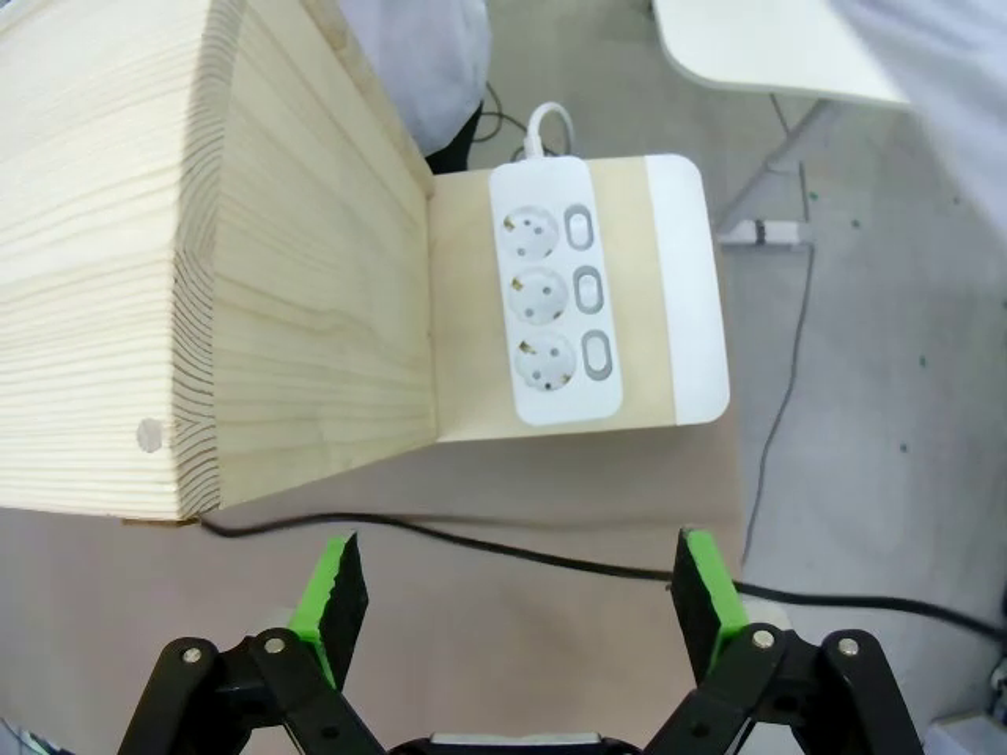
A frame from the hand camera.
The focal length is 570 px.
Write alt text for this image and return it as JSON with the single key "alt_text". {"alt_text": "A white three-socket power strip on a pale surface beside a wooden structure, seen above the open black and green jaws of a gripper."}
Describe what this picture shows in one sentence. An open gripper with black and green fingers faces a white power strip with three sockets and three switches, next to a light wooden structure, with a black cable running across below it.
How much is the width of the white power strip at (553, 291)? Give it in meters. 0.068 m
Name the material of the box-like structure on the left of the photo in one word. Wood
